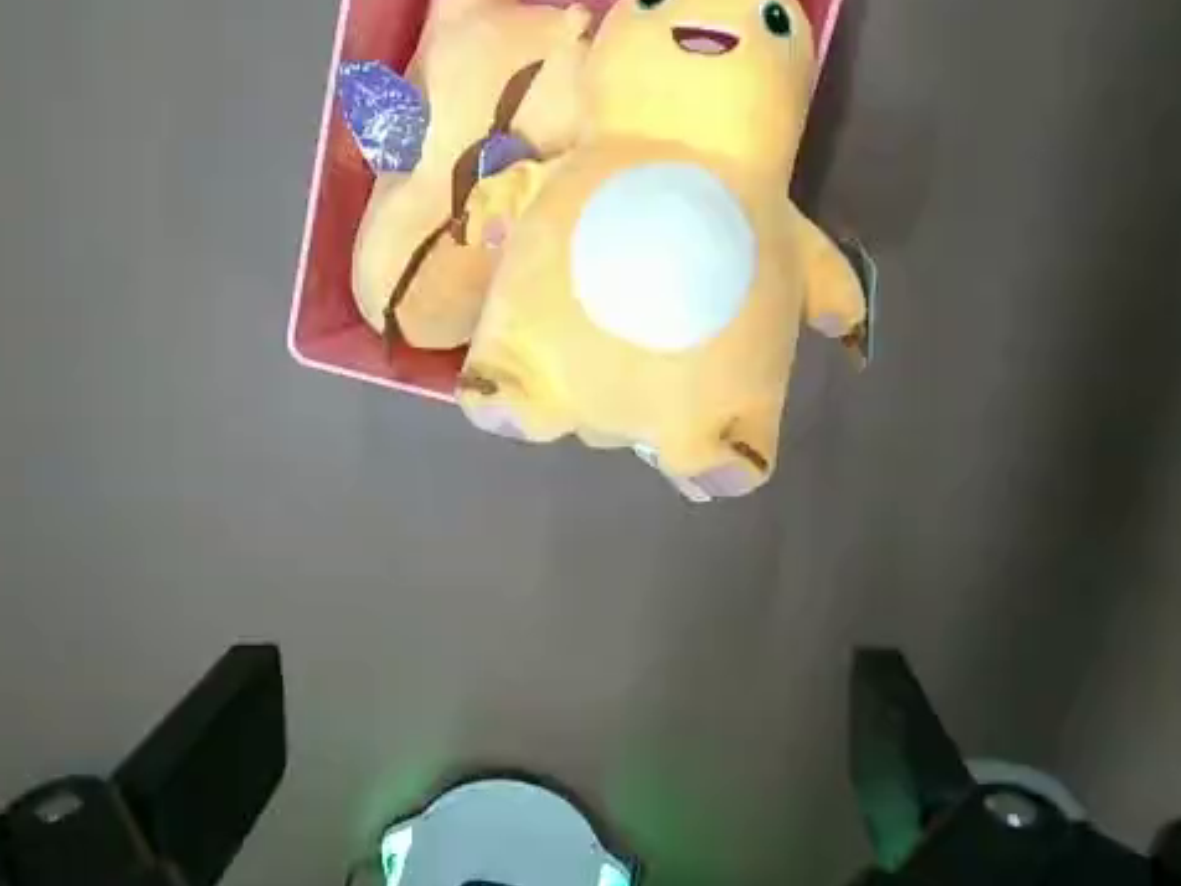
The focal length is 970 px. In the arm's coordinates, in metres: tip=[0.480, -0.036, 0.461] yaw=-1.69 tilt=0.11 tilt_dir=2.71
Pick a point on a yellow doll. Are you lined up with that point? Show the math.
Yellow doll: at (661, 276)
Spot straight below the gripper: (634, 337)
Offset right in the image ≈ 0.010 m
Offset up in the image ≈ 0.023 m
Image right, in the arm's axes = (cos(yaw), sin(yaw)) = (cos(-1.69), sin(-1.69)) = (-0.119, -0.993)
Image up, in the arm's axes = (-sin(yaw), cos(yaw)) = (0.993, -0.119)
Move = offset right × image right + offset up × image up = 0.010 × (-0.119, -0.993) + 0.023 × (0.993, -0.119) = (0.022, -0.013) m
Goal = tip + move = (0.480, -0.036) + (0.022, -0.013) = (0.502, -0.049) m
Distance to move = √(0.022² + (-0.013)²) = 0.026 m
Lined up (within 0.02 m)? 0.026 ≥ 0.02, so no
